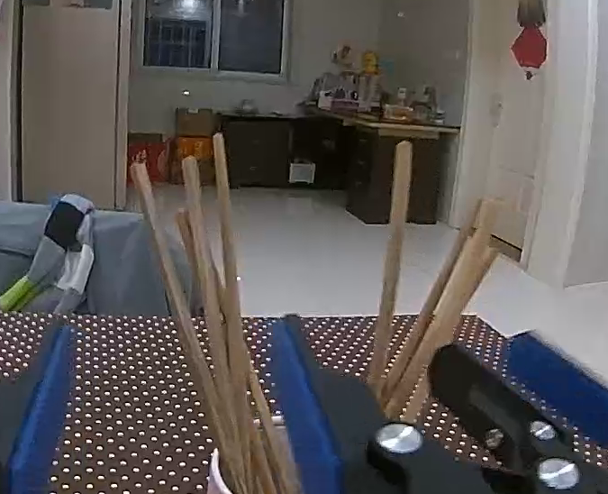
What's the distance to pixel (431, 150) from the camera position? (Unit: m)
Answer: 3.782 m.
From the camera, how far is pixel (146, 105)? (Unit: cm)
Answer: 445.7 cm.
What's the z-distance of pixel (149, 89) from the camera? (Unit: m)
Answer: 4.423 m.
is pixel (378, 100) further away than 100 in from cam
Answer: Yes.
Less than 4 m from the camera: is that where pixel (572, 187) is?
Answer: Yes.
